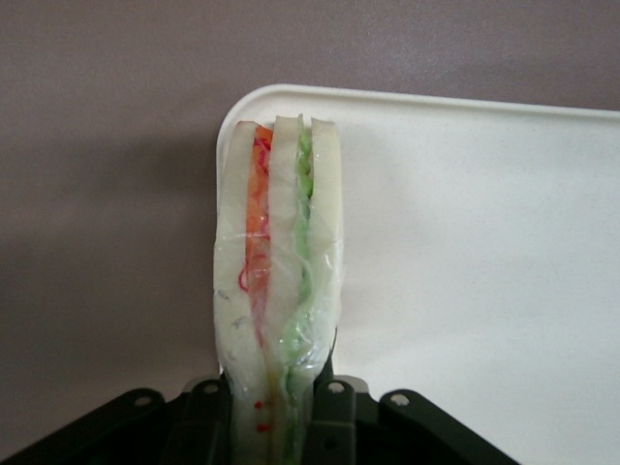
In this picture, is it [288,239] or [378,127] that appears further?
[378,127]

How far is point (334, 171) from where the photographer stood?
5.14 inches

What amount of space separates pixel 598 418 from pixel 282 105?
30.7cm

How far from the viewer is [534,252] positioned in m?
0.226

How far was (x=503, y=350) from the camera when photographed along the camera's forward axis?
248 mm

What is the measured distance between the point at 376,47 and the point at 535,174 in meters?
0.113

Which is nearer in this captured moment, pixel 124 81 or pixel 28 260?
pixel 124 81

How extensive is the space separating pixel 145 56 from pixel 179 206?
77 millimetres

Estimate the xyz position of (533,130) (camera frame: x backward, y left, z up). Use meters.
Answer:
(-0.202, -0.120, 0.058)

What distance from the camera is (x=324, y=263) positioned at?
0.118 metres

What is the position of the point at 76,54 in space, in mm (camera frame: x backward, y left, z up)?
(-184, 116, 90)

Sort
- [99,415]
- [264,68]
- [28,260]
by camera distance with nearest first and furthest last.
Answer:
[99,415] < [264,68] < [28,260]

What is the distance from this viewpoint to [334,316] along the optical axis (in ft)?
0.386

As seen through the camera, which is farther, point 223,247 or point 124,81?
point 124,81

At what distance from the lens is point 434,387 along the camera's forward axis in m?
0.255

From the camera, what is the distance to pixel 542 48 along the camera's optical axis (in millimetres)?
190

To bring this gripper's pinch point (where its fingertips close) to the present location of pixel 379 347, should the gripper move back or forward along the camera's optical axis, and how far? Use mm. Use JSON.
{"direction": "forward", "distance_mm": 80}

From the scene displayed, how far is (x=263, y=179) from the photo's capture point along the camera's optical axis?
5.04 inches

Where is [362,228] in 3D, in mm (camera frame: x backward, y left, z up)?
(-217, -29, 5)

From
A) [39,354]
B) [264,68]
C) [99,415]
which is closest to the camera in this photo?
[99,415]

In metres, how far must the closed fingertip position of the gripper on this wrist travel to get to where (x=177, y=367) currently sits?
0.117

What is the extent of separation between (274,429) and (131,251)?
0.153 metres

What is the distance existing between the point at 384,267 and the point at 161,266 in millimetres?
132

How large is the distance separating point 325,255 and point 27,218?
189 millimetres

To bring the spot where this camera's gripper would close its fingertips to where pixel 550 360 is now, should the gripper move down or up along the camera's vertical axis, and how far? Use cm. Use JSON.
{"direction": "down", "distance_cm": 3.1}

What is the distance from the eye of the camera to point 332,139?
0.138 meters

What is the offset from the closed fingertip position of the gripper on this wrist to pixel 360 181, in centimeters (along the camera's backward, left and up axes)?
(-4.5, -3.9, 8.3)
